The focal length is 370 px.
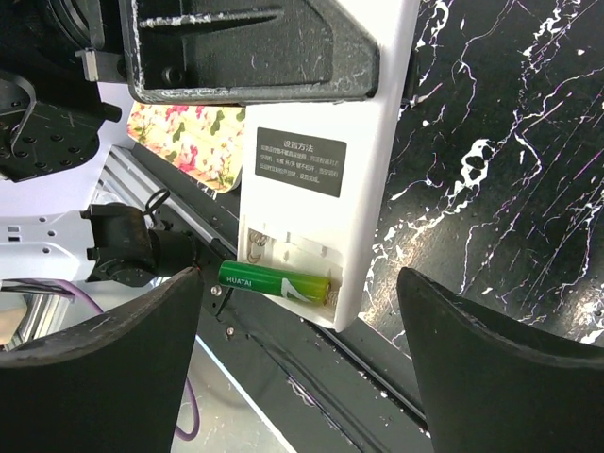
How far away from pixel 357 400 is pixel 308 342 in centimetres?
7.7

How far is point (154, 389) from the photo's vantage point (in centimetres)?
10.0

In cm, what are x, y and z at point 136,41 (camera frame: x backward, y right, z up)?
(-11.8, -5.5, 6.1)

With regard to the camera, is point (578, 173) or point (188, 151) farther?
point (188, 151)

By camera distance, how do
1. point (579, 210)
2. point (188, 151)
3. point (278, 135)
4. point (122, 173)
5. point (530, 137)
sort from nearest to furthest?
1. point (278, 135)
2. point (579, 210)
3. point (530, 137)
4. point (188, 151)
5. point (122, 173)

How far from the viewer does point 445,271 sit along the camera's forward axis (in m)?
0.329

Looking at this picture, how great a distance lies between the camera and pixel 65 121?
20.7 centimetres

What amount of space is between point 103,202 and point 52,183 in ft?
0.282

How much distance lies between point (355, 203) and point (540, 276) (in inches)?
9.80

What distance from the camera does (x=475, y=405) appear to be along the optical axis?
0.084 m

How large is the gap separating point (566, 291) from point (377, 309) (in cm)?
15.6

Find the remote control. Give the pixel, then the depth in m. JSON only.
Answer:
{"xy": [321, 170], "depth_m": 0.116}

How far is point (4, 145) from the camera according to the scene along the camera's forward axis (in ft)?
0.690

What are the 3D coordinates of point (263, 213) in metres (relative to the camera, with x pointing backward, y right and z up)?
(-0.137, -0.016, 0.006)

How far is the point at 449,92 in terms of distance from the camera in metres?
0.343

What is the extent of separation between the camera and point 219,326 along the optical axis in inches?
18.73

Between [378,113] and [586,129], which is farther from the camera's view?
[586,129]

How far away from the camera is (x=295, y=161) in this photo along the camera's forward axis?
121mm
